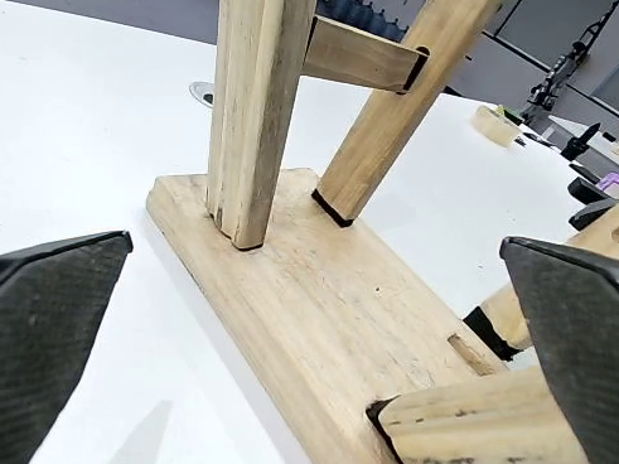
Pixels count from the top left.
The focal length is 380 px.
range the spot at pixel column 608, row 301 to the spot at pixel column 320, row 409 (cm): 13.5
lens-to-spot at pixel column 174, row 455 distance (cm): 15.2
distance camera to the spot at pixel column 241, row 38 (cm): 16.9
